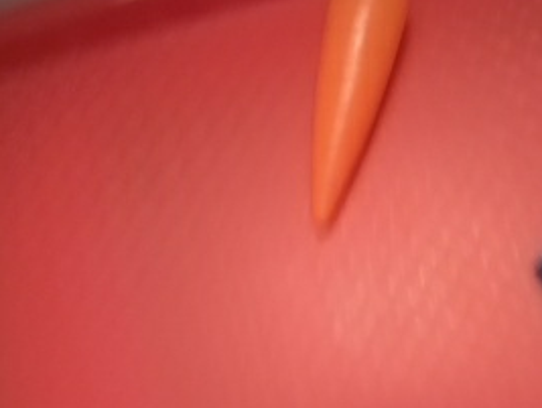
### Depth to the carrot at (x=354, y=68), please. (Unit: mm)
265 mm.

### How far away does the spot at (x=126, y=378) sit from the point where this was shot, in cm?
26.3 cm.

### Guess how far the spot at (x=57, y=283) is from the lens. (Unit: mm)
280 mm.

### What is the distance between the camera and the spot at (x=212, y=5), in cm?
30.0 cm.

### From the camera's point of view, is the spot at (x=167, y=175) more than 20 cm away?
Yes.

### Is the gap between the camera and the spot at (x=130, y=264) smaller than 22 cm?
No.

